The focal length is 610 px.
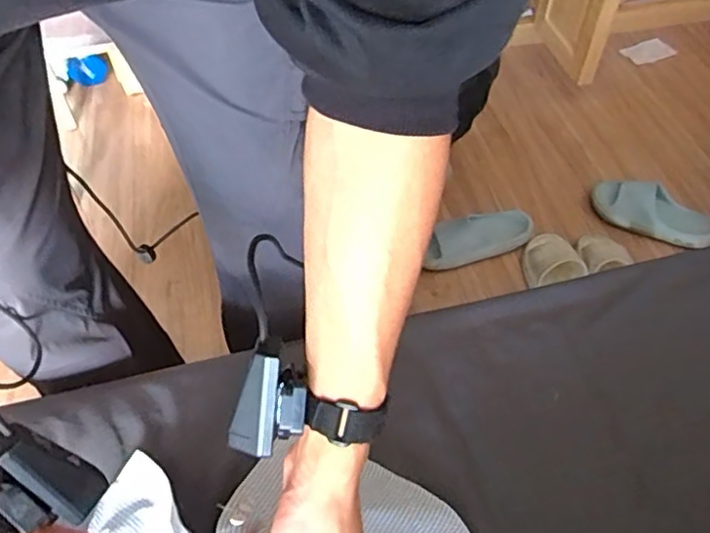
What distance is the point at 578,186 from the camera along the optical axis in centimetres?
141.3

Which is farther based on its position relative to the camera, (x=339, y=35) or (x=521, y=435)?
(x=521, y=435)

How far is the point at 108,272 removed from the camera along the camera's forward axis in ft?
2.418

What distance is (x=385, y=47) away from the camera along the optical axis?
26.9cm

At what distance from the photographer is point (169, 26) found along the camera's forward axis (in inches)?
21.50

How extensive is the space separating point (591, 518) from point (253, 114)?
1.612 ft

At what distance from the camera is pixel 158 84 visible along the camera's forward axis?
23.65 inches

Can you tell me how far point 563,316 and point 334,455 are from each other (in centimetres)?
39.6

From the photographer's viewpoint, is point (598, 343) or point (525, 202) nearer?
point (598, 343)

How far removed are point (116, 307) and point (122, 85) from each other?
1105mm

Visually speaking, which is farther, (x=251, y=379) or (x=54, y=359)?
(x=54, y=359)

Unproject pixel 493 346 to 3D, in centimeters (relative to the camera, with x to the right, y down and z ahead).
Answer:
(15.2, 8.8, 66.8)

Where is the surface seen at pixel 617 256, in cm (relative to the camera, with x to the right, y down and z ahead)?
(52.9, -2.0, 122.4)

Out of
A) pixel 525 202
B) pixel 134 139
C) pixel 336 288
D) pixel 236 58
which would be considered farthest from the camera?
pixel 134 139

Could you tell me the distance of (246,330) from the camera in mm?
776

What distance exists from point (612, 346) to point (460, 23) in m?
0.500

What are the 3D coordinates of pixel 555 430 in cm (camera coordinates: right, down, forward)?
(20.1, 16.5, 60.9)

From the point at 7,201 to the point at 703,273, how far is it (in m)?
0.759

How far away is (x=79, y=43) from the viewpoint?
1.088 metres

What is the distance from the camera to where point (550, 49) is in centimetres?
169.6

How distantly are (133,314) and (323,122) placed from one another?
531 mm

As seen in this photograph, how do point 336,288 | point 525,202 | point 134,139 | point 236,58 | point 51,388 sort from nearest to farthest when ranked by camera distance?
point 336,288
point 236,58
point 51,388
point 525,202
point 134,139

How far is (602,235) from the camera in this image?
4.266 feet
